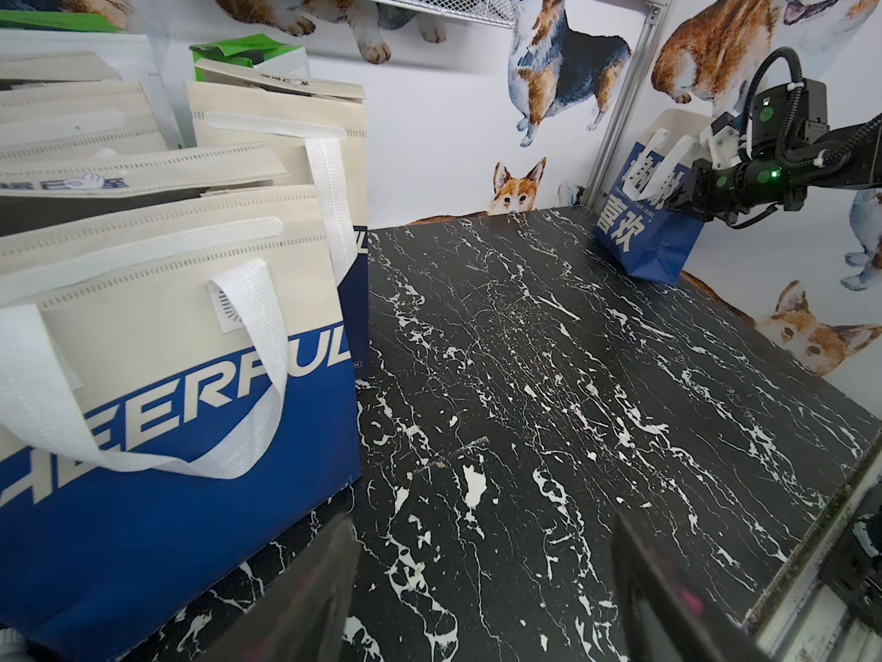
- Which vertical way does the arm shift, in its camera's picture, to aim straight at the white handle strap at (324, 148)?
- up
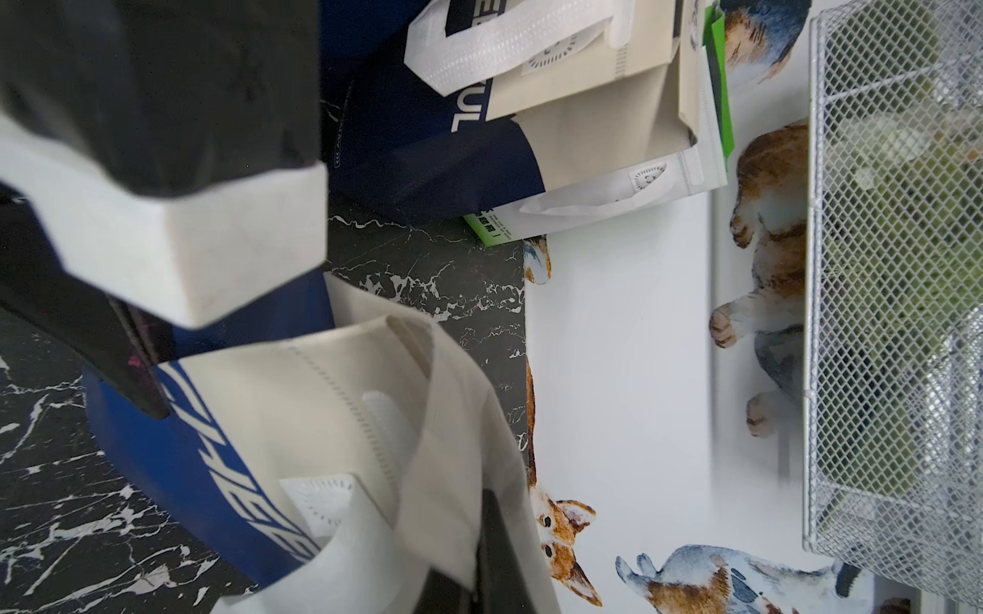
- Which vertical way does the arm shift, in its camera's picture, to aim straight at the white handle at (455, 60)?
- up
